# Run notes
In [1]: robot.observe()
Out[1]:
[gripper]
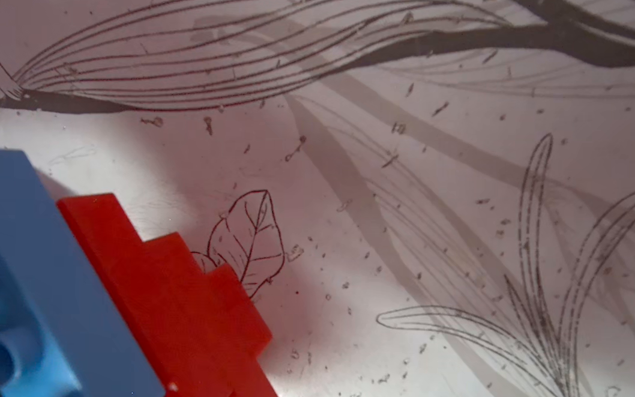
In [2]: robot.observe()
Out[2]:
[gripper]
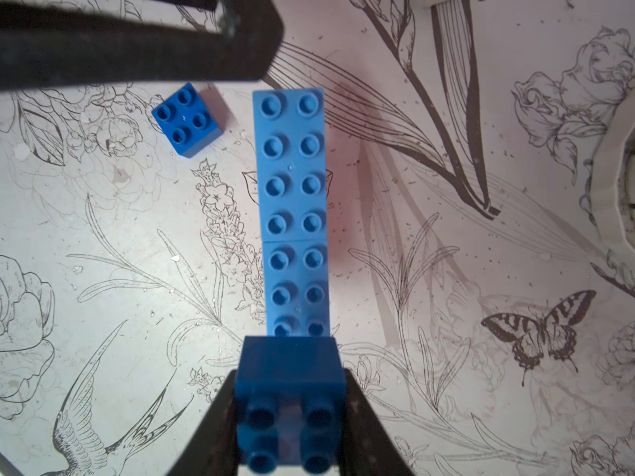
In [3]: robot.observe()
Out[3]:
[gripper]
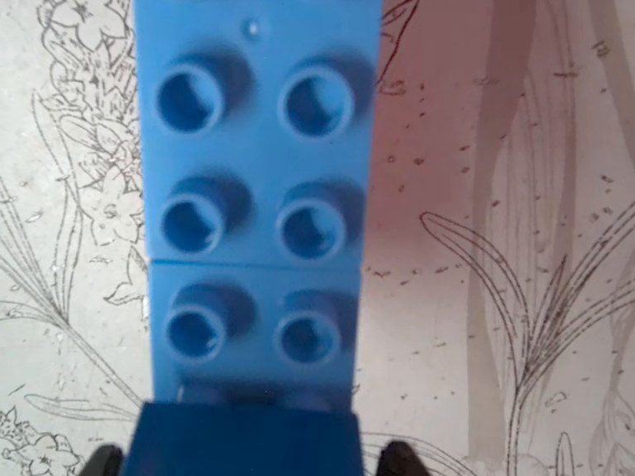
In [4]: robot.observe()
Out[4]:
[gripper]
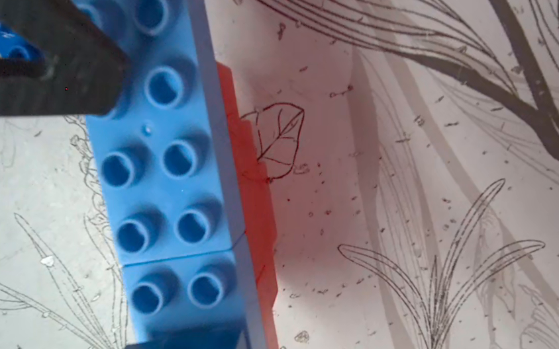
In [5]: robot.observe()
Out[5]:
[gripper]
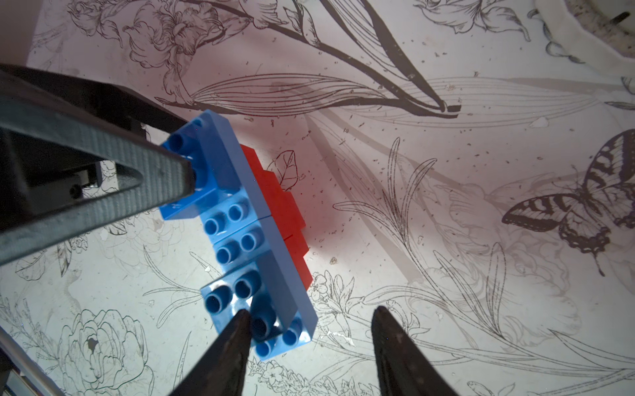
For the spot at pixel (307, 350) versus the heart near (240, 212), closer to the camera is the heart near (240, 212).
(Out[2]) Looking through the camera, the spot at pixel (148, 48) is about 5.3 centimeters away.
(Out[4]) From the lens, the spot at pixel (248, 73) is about 18.7 centimeters away.
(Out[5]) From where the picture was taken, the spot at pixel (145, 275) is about 22.8 centimeters away.
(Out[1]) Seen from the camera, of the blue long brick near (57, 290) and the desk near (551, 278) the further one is the desk.
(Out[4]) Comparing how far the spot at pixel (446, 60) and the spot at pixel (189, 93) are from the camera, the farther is the spot at pixel (446, 60).
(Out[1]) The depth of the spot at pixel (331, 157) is 13.7 centimeters.
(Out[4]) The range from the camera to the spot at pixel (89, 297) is 20.7 centimeters.
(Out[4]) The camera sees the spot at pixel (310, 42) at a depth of 18.3 centimeters.
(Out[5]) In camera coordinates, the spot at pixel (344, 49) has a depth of 18.3 centimeters.
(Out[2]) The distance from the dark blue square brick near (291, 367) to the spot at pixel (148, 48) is 8.3 centimeters.
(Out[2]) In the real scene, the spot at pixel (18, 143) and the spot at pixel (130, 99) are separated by 8.7 centimeters, point to point.
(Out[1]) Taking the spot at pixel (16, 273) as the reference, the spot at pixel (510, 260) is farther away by 5.9 centimeters.
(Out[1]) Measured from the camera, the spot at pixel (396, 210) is 13.5 centimeters away.
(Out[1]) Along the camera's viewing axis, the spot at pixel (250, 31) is 14.0 centimeters out.
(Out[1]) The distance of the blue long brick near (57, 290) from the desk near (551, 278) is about 13.4 centimeters.
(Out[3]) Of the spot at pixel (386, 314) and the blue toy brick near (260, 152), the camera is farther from the spot at pixel (386, 314).
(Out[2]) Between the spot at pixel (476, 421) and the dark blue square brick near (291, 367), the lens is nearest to the dark blue square brick near (291, 367).
